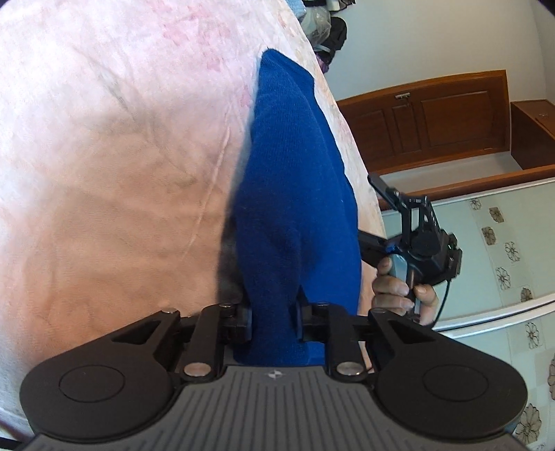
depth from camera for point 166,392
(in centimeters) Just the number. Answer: 4.8
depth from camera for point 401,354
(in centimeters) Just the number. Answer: 6.1
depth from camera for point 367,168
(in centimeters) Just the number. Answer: 258.9
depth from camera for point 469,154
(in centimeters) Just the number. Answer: 209.3
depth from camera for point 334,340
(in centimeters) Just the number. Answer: 7.4
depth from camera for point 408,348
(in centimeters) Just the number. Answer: 6.3
